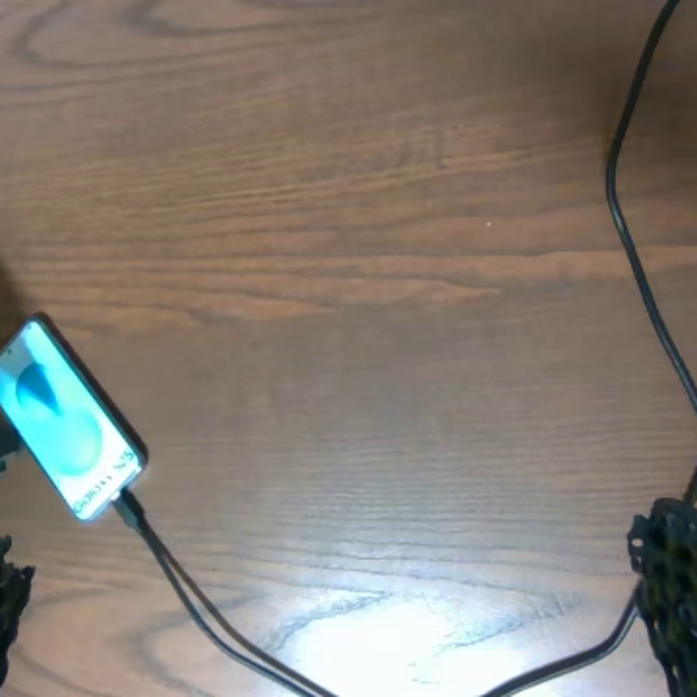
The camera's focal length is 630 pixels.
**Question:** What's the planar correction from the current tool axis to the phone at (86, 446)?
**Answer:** left 157 mm, down 181 mm

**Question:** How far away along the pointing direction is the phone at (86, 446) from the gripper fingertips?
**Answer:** 306 mm

